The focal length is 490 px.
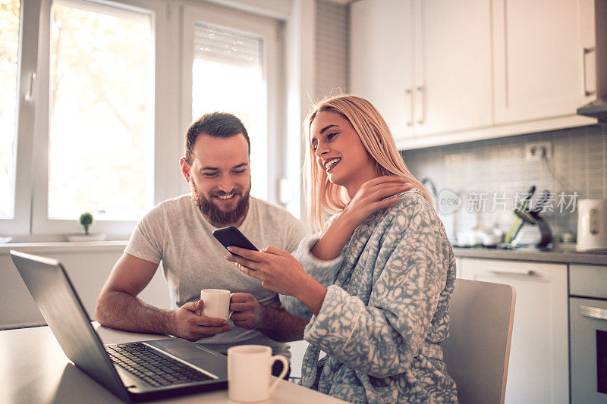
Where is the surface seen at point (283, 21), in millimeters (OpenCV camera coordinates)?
(-139, -1249, 3361)

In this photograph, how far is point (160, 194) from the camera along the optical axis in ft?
9.31

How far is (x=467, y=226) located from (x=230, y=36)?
1.95m

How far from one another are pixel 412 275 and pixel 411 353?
15 cm

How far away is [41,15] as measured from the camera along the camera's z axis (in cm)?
249

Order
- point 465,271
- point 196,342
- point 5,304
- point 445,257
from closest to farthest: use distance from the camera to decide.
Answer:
point 445,257 → point 196,342 → point 5,304 → point 465,271

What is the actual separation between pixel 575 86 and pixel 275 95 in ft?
5.97

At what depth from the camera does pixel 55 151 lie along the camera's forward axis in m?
2.57

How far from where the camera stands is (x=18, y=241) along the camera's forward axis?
7.91 ft

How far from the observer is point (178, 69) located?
116 inches

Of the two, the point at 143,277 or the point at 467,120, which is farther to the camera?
the point at 467,120

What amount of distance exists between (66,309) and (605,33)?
2.50 m

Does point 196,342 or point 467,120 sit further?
point 467,120

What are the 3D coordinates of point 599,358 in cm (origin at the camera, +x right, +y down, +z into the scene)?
(118, 63, 195)

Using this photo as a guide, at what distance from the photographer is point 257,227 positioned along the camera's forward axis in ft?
5.28

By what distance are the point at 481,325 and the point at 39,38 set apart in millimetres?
2508

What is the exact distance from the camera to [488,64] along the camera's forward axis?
263cm

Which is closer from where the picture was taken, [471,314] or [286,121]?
[471,314]

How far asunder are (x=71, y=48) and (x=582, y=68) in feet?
8.44

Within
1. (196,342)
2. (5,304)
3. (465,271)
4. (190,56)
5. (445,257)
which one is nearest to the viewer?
(445,257)

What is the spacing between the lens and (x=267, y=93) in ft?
10.8

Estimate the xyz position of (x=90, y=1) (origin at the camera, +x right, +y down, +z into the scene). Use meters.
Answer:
(-1.16, -1.10, 2.66)

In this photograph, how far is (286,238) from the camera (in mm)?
1626
